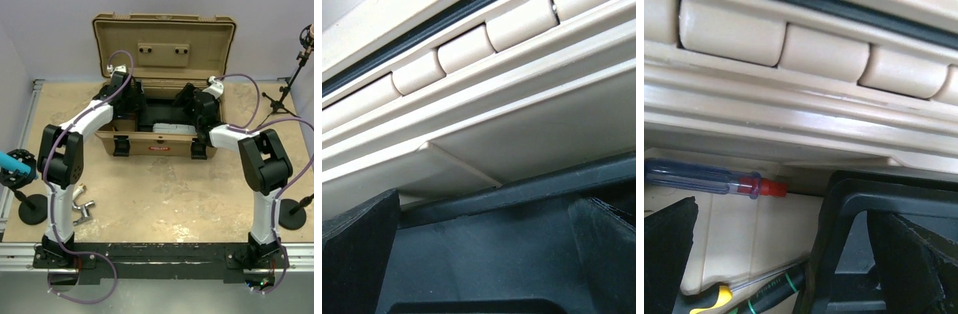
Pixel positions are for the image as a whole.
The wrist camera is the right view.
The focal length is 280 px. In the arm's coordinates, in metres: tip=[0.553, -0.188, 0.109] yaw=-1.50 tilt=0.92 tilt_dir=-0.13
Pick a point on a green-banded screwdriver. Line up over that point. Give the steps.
Green-banded screwdriver: pixel (777, 288)
Where the gripper would land: (763, 195)
Gap right in the picture ≈ 0.011 m
Gap up in the picture ≈ -0.069 m
Picture right, in the arm's axes = (cos(yaw), sin(yaw)) = (cos(-1.50), sin(-1.50)) = (0.071, -0.997)
Picture up, in the arm's axes = (-sin(yaw), cos(yaw)) = (0.997, 0.071)
Move = gap right × picture right + gap up × picture up = 0.011 × (0.071, -0.997) + (-0.069) × (0.997, 0.071) = (-0.068, -0.016) m
Target = tip + move = (0.553, -0.188) + (-0.068, -0.016) = (0.485, -0.204) m
Length of the move = √((-0.068)² + (-0.016)²) = 0.070 m
Lined up before the move (within 0.02 m)? 0.070 ≥ 0.02, so no
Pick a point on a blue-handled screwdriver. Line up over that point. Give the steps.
Blue-handled screwdriver: pixel (705, 180)
Where the gripper would land: (763, 195)
Gap right in the picture ≈ -0.041 m
Gap up in the picture ≈ 0.012 m
Picture right, in the arm's axes = (cos(yaw), sin(yaw)) = (cos(-1.50), sin(-1.50)) = (0.071, -0.997)
Picture up, in the arm's axes = (-sin(yaw), cos(yaw)) = (0.997, 0.071)
Move = gap right × picture right + gap up × picture up = -0.041 × (0.071, -0.997) + 0.012 × (0.997, 0.071) = (0.009, 0.042) m
Target = tip + move = (0.553, -0.188) + (0.009, 0.042) = (0.562, -0.146) m
Length of the move = √(0.009² + 0.042²) = 0.043 m
Lined up before the move (within 0.02 m)? 0.043 ≥ 0.02, so no
